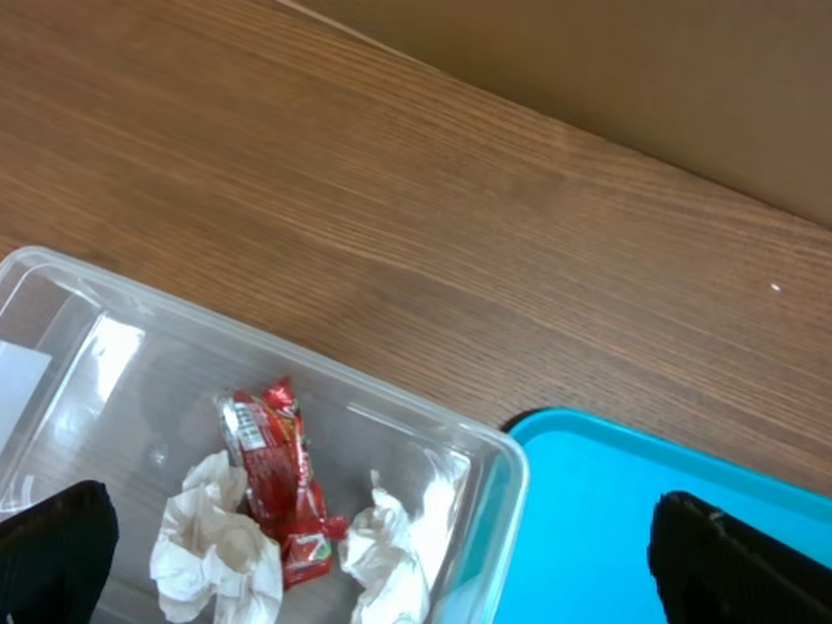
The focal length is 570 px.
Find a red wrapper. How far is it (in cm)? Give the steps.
Location: (262, 418)
Edges: (248, 392), (322, 575)
Size in the image = √((322 − 248)² + (575 − 392)²) = 197 px
True size ≈ 12.2 cm
Distance from the camera = focal length × true size / size in the image = 570 × 12.2 / 197 = 35.3 cm
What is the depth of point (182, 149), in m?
0.454
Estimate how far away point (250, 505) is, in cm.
35.6
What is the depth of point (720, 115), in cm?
38.9
